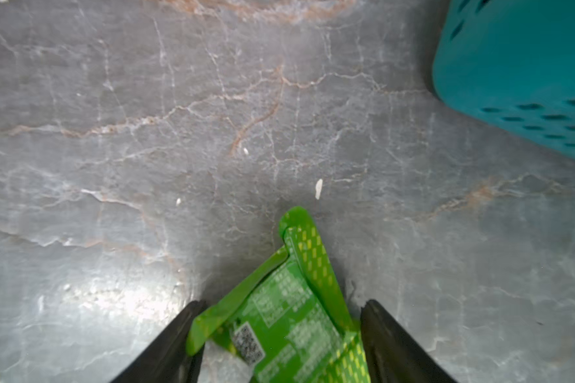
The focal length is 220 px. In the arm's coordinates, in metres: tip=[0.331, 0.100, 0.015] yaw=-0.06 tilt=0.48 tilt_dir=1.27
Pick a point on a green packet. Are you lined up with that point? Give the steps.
Green packet: at (282, 321)
Spot straight below the gripper: (285, 311)
Error right in the picture ~ -0.002 m
Error up in the picture ~ 0.002 m
Picture right, in the arm's axes = (cos(yaw), sin(yaw)) = (cos(-0.06), sin(-0.06)) = (0.998, -0.060)
Picture up, in the arm's axes = (-sin(yaw), cos(yaw)) = (0.060, 0.998)
Move = error right * picture right + error up * picture up = -0.002 * (0.998, -0.060) + 0.002 * (0.060, 0.998) = (-0.002, 0.002) m
Goal = tip + move = (0.331, 0.100) + (-0.002, 0.002) = (0.329, 0.102) m
Length of the move = sqrt((-0.002)**2 + 0.002**2) = 0.003 m
Lined up (within 0.02 m)? 0.003 < 0.02, so yes
